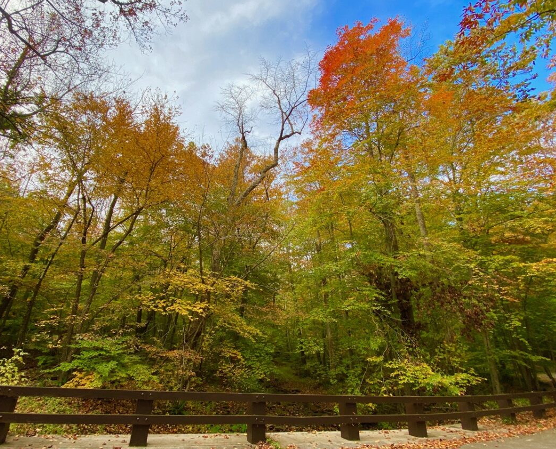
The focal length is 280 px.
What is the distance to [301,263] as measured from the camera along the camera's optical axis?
551 inches

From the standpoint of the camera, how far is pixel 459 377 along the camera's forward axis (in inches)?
300

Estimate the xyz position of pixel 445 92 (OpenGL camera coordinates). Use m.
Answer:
(6.45, 5.13, -10.70)

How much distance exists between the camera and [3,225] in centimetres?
928

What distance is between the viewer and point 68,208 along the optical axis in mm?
9539

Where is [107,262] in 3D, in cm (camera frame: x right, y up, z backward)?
(-542, -119, -882)

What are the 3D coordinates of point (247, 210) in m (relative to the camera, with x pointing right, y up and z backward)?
(-1.26, 0.62, -11.35)

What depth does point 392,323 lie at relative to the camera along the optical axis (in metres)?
10.1

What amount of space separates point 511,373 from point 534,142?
497 inches

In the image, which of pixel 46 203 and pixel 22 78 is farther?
pixel 46 203

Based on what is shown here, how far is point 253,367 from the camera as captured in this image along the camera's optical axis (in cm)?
1099

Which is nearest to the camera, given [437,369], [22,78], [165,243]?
[22,78]

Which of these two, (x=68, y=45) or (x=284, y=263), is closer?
(x=68, y=45)

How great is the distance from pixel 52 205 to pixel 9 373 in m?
5.92

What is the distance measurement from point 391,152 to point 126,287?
10.5 m

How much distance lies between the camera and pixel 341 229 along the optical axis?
12669 millimetres

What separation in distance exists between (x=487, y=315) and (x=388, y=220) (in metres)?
4.08

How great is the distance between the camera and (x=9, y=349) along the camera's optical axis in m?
11.6

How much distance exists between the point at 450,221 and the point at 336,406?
905 centimetres

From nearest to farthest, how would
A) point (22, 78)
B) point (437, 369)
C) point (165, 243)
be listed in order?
point (22, 78), point (437, 369), point (165, 243)

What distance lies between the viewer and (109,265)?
29.5ft

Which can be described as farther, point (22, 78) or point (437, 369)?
point (437, 369)

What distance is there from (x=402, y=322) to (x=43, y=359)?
1235 cm
